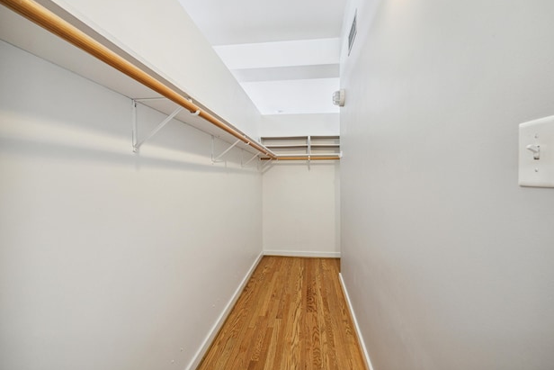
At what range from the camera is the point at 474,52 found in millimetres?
460

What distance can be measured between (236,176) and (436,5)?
1862 millimetres

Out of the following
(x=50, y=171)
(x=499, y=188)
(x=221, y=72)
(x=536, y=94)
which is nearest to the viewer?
(x=536, y=94)

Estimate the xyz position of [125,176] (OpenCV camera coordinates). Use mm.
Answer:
(-600, -32, 865)

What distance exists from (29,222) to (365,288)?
1.57 meters

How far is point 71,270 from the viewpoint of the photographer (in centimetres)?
67

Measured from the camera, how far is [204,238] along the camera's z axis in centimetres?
150

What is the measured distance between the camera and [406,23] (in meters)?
0.78

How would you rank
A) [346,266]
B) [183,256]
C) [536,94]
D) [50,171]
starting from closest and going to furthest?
1. [536,94]
2. [50,171]
3. [183,256]
4. [346,266]

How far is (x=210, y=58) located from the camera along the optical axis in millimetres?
1467

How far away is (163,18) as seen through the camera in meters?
0.98

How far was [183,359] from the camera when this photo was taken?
125 cm

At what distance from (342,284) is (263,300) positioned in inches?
35.2

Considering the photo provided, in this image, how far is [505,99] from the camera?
1.27ft

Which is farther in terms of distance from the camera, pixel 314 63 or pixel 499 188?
pixel 314 63

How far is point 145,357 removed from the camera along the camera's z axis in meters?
0.95

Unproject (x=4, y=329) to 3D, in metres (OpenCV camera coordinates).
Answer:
(-0.66, 0.35, 0.53)

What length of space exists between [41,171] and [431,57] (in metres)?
1.15

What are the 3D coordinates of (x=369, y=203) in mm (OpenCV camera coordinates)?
(571, 116, 1319)

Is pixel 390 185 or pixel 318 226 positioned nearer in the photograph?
pixel 390 185

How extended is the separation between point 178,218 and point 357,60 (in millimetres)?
1597

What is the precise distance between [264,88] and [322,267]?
2720 millimetres

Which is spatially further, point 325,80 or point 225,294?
point 325,80
